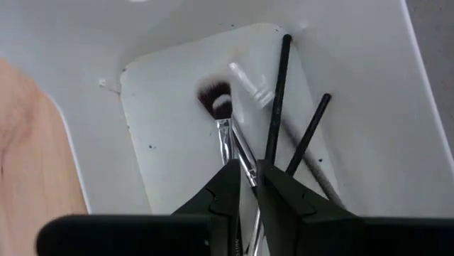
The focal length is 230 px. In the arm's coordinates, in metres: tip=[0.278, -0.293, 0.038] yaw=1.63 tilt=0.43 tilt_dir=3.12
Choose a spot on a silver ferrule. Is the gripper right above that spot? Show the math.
Silver ferrule: at (225, 135)
Spot straight below the gripper: (240, 161)
Offset right in the image: about -0.011 m
Offset up in the image: about 0.016 m
Image right, in the arm's axes = (cos(yaw), sin(yaw)) = (cos(1.63), sin(1.63)) = (-0.059, 0.998)
Image up, in the arm's axes = (-sin(yaw), cos(yaw)) = (-0.998, -0.059)
Move = offset right * image right + offset up * image up = -0.011 * (-0.059, 0.998) + 0.016 * (-0.998, -0.059) = (-0.015, -0.012) m
Goal = tip + move = (0.278, -0.293) + (-0.015, -0.012) = (0.263, -0.305) m
Length of the move = sqrt((-0.015)^2 + (-0.012)^2) = 0.019 m
Lined up (within 0.02 m)? 0.019 < 0.02, so yes
